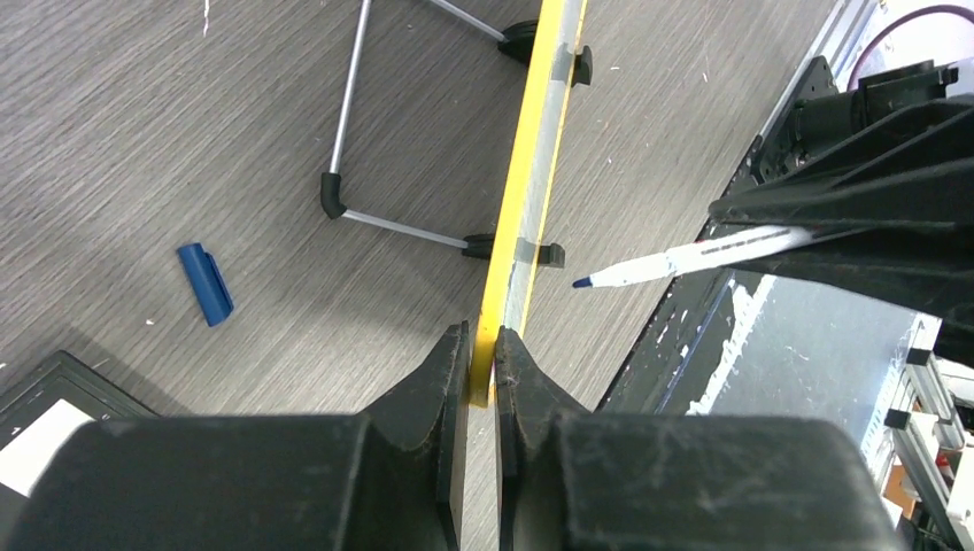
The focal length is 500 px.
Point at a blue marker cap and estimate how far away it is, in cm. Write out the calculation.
Location: (198, 261)
Edges: (190, 245), (223, 321)
Span in the image = √((223 − 190)² + (321 − 245)²) = 83 px
Real span ≈ 4.1 cm
Depth = focal length × real span ÷ span in the image = 500 × 4.1 ÷ 83 = 24.7 cm
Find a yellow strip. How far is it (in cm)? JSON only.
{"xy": [516, 195], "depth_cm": 13.7}
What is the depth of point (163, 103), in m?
0.242
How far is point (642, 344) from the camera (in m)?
0.437
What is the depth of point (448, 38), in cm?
32.4
